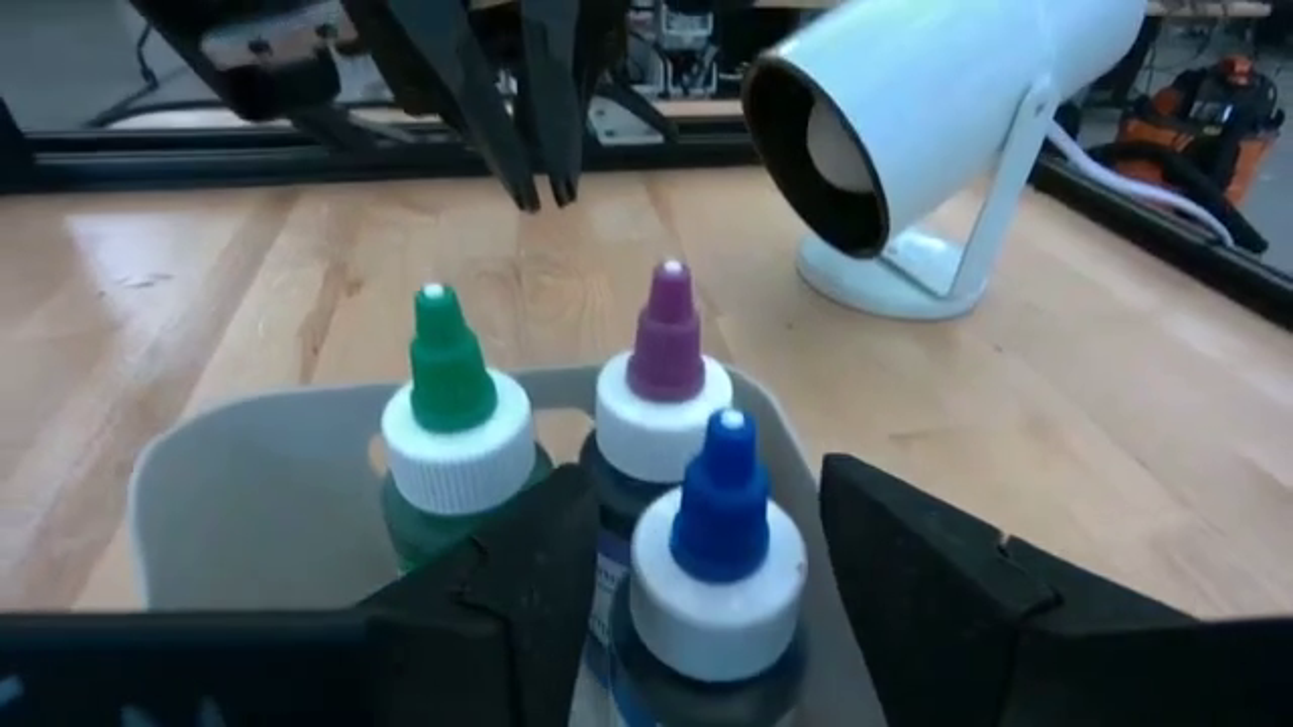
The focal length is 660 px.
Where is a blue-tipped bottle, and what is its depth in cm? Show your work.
Location: (708, 633)
Opposite edges: (631, 567), (805, 567)
Size in pixels = 805 − 631 = 174 px
True size ≈ 2.5 cm
Depth = focal length × true size / size in pixels = 660 × 2.5 / 174 = 9.5 cm
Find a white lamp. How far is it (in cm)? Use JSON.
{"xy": [904, 97], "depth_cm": 26.1}
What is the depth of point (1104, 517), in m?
0.234
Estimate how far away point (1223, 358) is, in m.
0.319
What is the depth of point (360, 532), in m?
0.171
